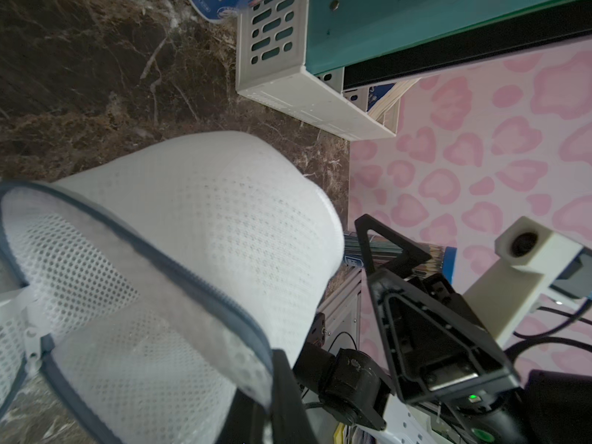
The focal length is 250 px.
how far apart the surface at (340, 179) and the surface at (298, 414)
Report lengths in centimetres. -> About 48.0 cm
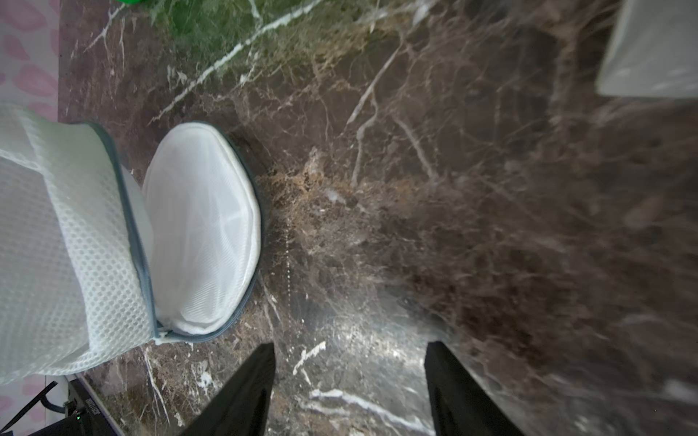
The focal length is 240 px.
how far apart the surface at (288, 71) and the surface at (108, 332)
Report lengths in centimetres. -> About 18.1 cm
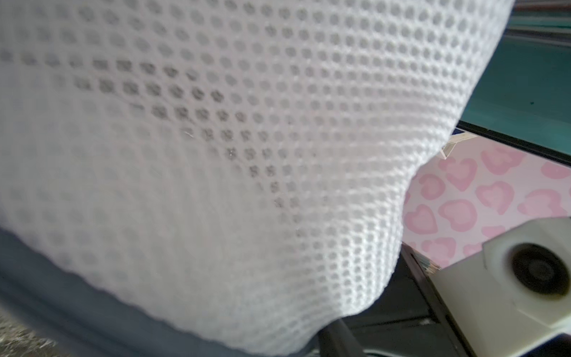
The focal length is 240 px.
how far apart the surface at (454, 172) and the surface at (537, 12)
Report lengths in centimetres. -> About 49.4 cm
